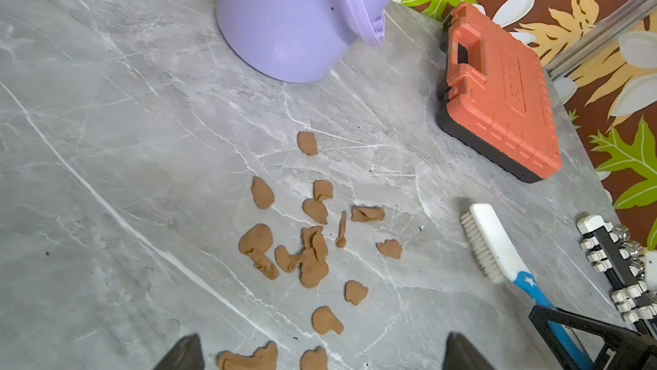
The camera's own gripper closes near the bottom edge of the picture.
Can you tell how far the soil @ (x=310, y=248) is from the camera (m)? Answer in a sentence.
Looking through the camera, the soil @ (x=310, y=248) is about 0.325m away.
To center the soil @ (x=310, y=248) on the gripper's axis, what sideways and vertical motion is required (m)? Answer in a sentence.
The in-plane displacement from the gripper axis to the soil @ (x=310, y=248) amounts to 0.009m to the left and 0.129m down.
